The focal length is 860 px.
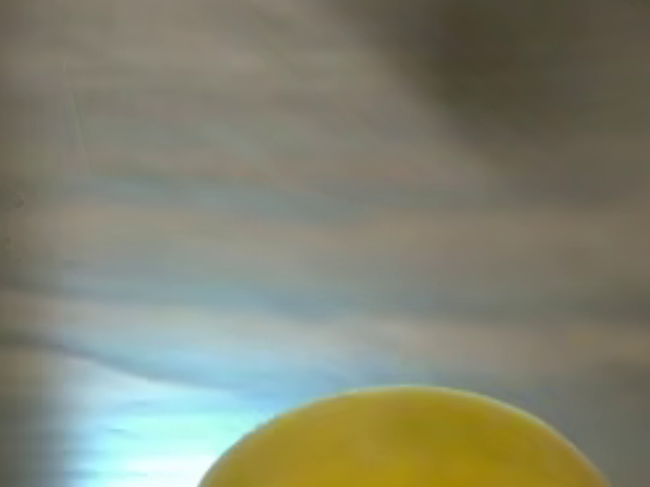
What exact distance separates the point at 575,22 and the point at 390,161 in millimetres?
55

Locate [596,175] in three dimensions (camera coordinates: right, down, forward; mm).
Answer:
(67, -17, 208)

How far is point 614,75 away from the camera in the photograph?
205 mm

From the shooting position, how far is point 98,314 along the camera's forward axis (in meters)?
0.220

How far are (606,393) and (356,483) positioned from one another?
0.156 metres

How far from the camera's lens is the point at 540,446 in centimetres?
8.1

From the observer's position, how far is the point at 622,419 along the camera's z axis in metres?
0.214

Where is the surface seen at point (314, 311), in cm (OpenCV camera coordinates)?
(-0.2, 1.8, 21.7)

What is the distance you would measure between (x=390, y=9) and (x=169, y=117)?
5.9 cm

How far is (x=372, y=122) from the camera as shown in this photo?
0.691 ft

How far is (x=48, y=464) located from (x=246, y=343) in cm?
6.2

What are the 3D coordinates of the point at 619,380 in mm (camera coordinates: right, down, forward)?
(76, 35, 213)

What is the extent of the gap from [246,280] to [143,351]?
0.032m

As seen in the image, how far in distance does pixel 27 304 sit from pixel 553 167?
5.36 inches

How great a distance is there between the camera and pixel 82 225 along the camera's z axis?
0.218 m

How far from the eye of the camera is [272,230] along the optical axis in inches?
8.46

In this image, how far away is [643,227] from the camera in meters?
0.209

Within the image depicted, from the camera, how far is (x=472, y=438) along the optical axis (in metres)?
0.079
